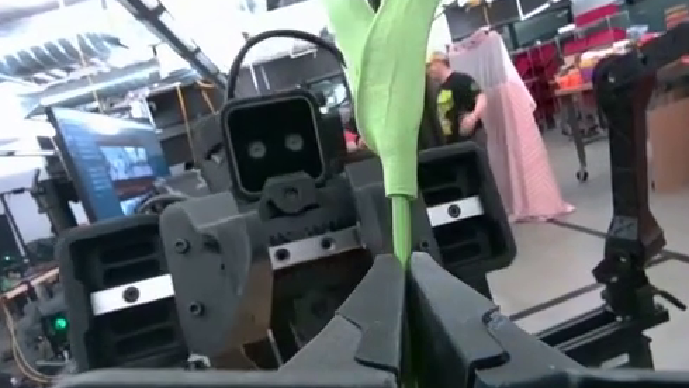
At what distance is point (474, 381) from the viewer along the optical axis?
0.059 meters

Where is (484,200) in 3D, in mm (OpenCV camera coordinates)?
(66, 3, 210)

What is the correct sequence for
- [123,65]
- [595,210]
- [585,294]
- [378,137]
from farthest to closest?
[123,65], [595,210], [585,294], [378,137]

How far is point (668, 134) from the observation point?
338.8cm

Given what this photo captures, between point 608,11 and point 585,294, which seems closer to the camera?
point 585,294

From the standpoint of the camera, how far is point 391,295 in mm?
80

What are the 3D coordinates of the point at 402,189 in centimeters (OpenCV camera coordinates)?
(1.4, -0.1, 11.0)

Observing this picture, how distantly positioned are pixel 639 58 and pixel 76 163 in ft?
3.785

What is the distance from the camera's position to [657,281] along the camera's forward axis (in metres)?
2.338

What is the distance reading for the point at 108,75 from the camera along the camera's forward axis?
482.0cm

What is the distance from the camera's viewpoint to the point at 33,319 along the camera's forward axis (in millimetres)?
4373

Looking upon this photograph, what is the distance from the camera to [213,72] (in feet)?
14.523

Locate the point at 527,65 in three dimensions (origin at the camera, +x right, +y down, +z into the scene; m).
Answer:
(2.184, -1.529, 5.330)

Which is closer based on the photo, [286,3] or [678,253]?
[678,253]

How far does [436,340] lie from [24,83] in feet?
19.449

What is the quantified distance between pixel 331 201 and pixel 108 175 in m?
1.214

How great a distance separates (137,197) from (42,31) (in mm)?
3513

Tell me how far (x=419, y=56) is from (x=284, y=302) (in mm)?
126

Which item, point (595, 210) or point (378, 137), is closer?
point (378, 137)

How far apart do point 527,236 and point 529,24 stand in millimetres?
2893

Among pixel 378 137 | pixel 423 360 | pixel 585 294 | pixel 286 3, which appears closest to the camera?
pixel 423 360

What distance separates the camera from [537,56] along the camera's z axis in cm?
528.8

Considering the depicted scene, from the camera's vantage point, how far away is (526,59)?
5.322 meters
